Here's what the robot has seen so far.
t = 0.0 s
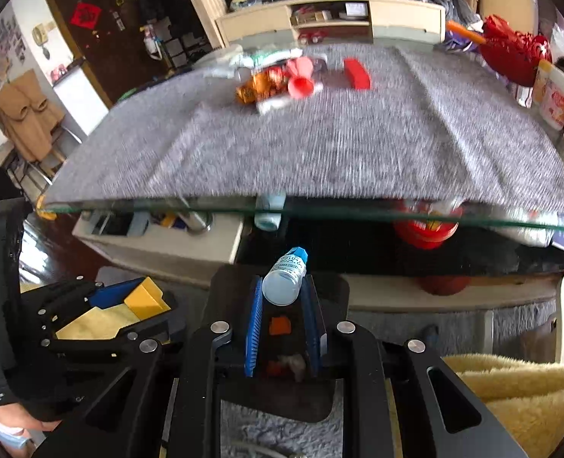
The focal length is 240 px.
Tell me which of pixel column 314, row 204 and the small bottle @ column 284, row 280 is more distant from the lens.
pixel column 314, row 204
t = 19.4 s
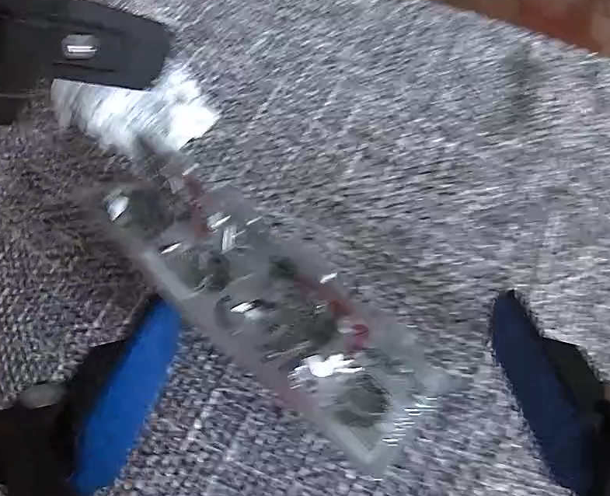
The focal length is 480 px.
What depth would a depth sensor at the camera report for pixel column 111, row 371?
approximately 8.3cm
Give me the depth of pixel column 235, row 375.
approximately 12.4cm
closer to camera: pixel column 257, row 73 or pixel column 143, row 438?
pixel column 143, row 438
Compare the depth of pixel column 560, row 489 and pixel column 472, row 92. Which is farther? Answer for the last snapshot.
pixel column 472, row 92
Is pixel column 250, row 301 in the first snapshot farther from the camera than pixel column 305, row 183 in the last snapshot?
nope
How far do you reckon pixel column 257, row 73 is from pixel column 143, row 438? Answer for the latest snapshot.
approximately 13.0cm
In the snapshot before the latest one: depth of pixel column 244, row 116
approximately 24.9cm
